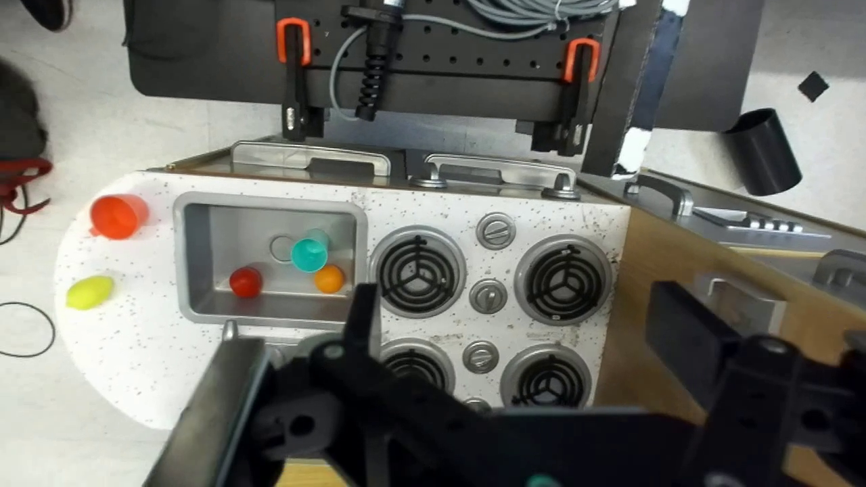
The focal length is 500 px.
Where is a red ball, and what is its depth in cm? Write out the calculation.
Position in the image: (246, 282)
Edge pixels: (229, 282), (262, 282)
Size in pixels = 262 - 229 = 33 px
Physical size ≈ 4.5 cm
Distance = focal length × physical size / size in pixels = 500 × 4.5 / 33 = 68.2 cm
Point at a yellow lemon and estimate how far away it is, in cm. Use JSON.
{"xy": [90, 293], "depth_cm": 64.0}
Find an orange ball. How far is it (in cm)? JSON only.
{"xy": [330, 278], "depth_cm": 70.3}
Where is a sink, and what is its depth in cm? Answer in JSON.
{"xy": [180, 271], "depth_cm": 66.0}
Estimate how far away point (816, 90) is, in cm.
111.4
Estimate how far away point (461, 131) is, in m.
1.133
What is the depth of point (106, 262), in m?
0.659
